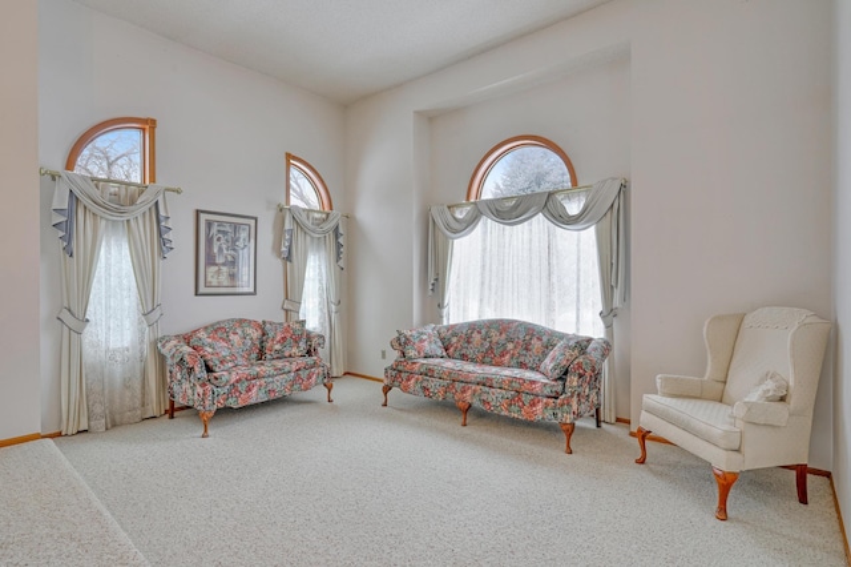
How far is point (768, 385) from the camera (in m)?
2.715
